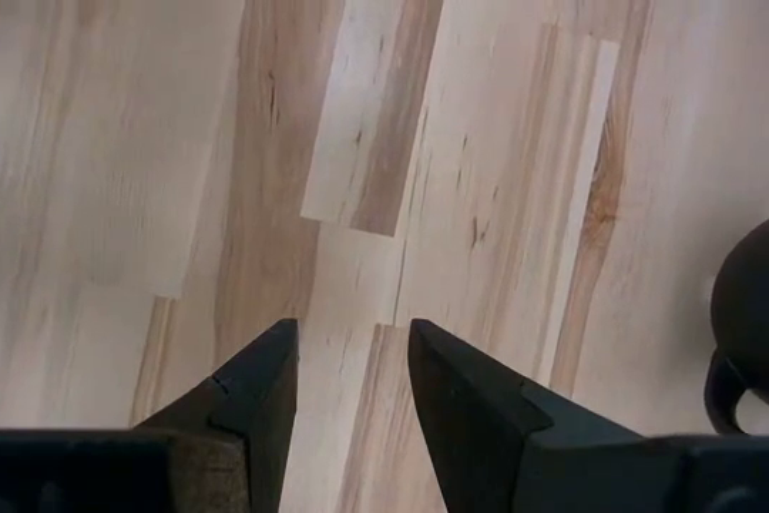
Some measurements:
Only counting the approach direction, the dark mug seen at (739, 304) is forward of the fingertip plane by 78mm.
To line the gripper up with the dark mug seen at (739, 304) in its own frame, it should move 167mm right and 27mm down.
